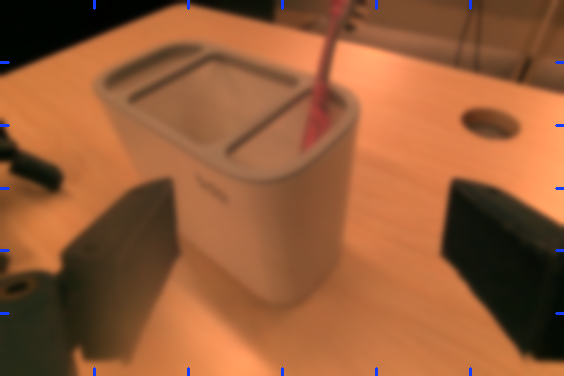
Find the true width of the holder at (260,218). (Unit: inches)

5.5

